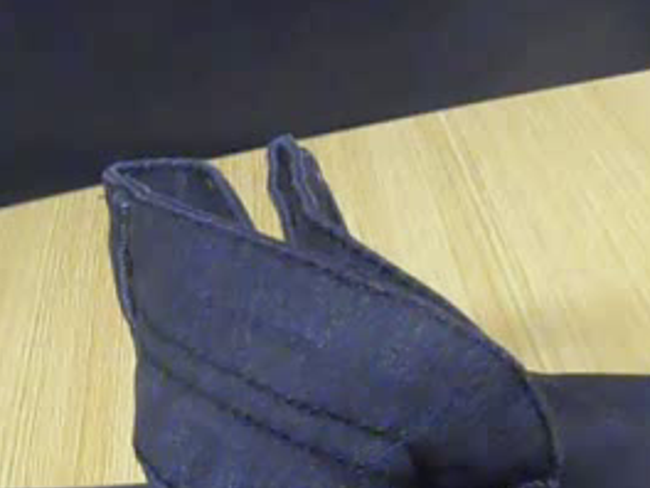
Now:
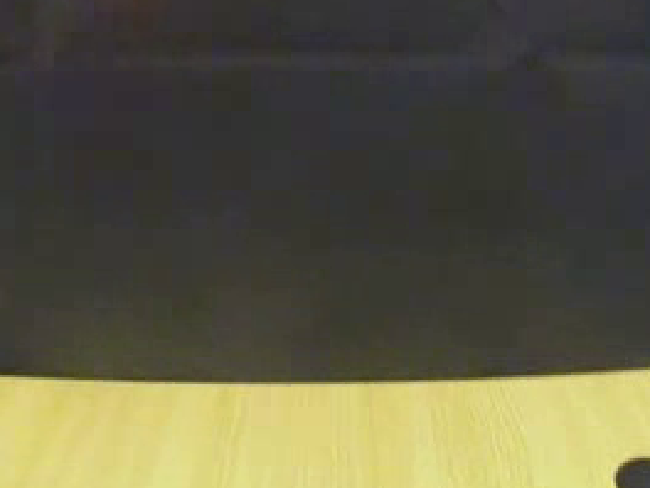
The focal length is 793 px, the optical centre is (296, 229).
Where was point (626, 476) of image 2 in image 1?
out of view
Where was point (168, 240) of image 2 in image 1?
out of view
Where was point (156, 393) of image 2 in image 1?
[350, 156]
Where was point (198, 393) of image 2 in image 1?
[404, 145]
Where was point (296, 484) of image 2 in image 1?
[597, 223]
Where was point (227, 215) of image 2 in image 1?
out of view
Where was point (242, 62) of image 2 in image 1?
out of view
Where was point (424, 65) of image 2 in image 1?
out of view
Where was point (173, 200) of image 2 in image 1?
out of view
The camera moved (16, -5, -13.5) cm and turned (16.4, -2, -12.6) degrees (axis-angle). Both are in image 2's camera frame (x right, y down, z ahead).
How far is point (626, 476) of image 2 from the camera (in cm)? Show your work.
Same point in image 1: out of view, so can't triangulate
Depth by eye ≈ 49.6 cm
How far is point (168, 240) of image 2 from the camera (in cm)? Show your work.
Same point in image 1: out of view, so can't triangulate
Depth by eye ≈ 56.6 cm
